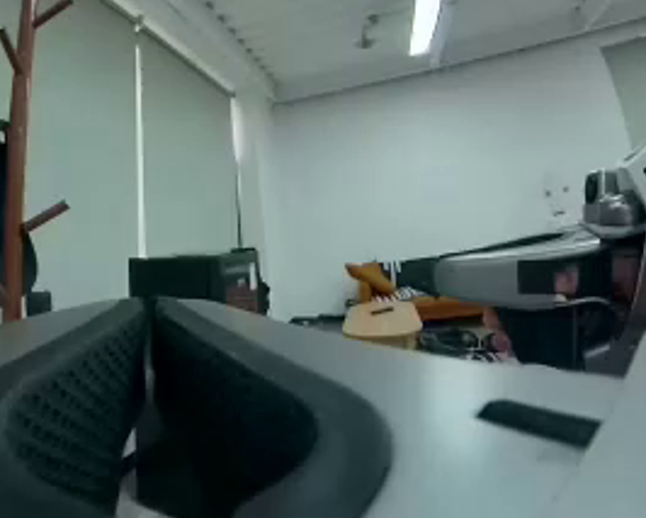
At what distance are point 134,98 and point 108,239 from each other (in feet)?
3.170

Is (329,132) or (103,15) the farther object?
(329,132)

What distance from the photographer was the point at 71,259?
5.027 ft

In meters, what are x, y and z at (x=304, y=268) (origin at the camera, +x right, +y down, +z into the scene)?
(-0.219, 0.120, 4.837)

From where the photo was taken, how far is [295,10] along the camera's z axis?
2927 mm

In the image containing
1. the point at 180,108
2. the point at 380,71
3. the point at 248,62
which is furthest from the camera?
the point at 380,71

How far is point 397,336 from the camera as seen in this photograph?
106.15 inches

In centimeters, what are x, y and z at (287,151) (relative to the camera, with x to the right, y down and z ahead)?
(-40.0, -134.6, 472.5)

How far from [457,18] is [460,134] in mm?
1410

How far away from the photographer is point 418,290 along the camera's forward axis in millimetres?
4691

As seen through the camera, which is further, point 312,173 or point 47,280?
point 312,173

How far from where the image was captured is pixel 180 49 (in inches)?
100.27

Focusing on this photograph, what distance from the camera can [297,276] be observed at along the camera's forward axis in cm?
484.5

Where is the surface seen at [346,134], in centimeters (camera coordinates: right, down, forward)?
(35.0, -151.1, 469.4)

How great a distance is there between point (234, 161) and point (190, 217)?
4.113 feet

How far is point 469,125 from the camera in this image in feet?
15.161

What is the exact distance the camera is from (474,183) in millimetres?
4672

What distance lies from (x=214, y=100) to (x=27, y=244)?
3293 millimetres

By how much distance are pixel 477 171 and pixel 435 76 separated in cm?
125.8

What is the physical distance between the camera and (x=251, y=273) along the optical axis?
1.617 meters

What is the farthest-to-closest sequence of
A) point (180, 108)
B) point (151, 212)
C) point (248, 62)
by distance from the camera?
1. point (248, 62)
2. point (180, 108)
3. point (151, 212)

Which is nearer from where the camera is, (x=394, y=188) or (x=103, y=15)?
(x=103, y=15)

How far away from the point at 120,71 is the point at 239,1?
1403 mm
